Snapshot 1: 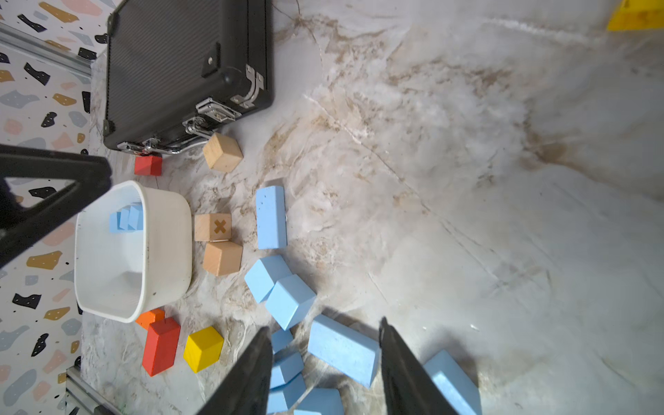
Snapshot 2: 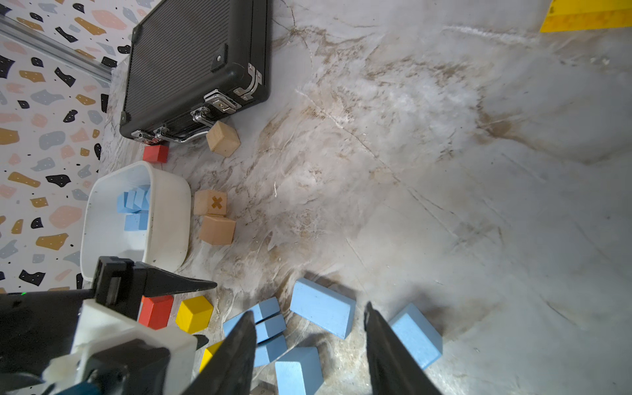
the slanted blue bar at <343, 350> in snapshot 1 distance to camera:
19.3 cm
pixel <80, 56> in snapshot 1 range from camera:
60.7 cm
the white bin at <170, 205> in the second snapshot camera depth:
31.4 cm
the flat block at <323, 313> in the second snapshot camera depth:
20.3 cm
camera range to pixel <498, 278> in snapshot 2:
15.7 cm
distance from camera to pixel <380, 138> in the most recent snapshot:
21.3 cm
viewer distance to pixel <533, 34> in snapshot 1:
15.4 cm
